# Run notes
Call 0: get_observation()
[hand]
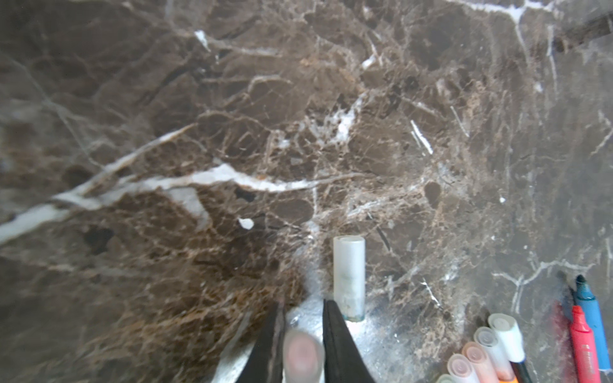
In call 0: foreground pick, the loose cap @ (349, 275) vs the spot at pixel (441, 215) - the loose cap @ (349, 275)
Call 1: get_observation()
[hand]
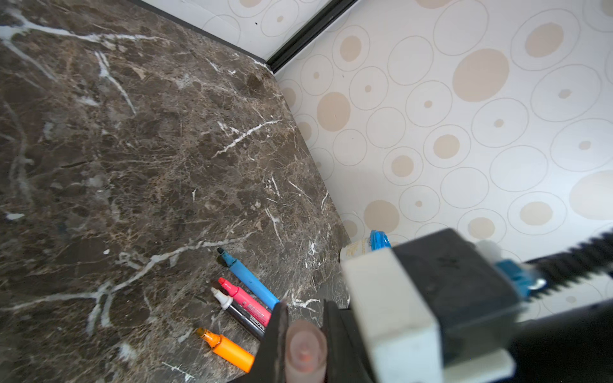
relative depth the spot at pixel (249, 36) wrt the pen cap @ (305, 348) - 18.1 inches
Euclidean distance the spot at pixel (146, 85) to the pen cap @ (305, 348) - 13.0 inches
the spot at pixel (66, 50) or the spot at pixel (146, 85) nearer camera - the spot at pixel (66, 50)
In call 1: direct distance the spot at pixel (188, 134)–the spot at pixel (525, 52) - 27.0 inches
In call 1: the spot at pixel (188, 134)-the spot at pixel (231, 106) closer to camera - the spot at pixel (188, 134)
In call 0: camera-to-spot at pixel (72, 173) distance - 2.8 inches
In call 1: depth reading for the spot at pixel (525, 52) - 18.0 inches
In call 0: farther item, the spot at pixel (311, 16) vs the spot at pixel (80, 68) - the spot at pixel (311, 16)
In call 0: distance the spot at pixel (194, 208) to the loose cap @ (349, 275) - 2.9 inches
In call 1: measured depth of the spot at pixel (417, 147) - 22.9 inches
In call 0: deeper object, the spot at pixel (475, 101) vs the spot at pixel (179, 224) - the spot at pixel (475, 101)
